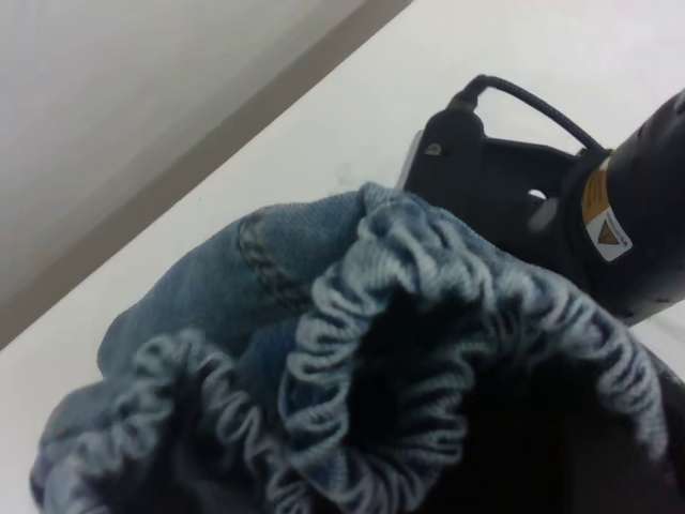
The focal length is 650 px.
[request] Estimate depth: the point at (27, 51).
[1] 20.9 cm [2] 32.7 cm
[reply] 2
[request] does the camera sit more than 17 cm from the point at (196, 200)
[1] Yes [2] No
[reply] 1
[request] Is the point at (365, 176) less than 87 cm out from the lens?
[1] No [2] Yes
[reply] 2
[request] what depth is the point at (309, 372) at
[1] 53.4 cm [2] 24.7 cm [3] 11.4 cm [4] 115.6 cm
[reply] 3
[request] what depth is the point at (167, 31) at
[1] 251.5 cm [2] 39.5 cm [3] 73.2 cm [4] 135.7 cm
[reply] 2
